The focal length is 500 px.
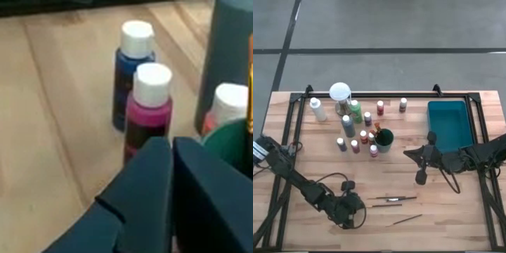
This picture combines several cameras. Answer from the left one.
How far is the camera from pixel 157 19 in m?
0.626

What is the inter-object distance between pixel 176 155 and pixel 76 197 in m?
0.309

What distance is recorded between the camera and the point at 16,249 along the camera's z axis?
35.9 centimetres

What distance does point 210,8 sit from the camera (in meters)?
0.659

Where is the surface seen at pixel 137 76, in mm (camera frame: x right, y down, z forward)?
(8, -36, 359)

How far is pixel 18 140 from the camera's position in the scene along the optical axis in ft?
1.452

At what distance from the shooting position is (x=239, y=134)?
0.926 feet

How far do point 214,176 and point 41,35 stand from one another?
517mm

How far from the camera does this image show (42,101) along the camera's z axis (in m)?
0.484

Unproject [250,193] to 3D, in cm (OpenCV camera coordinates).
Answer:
(1.9, 1.0, 7.9)

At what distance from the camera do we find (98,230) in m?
0.068

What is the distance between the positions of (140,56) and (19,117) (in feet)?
0.435

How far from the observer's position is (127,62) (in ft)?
1.353

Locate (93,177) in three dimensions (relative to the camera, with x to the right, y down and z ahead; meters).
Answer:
(-0.026, 0.040, 0.414)

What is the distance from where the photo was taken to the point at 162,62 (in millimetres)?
550

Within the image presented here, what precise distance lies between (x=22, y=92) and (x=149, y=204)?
1.421 feet
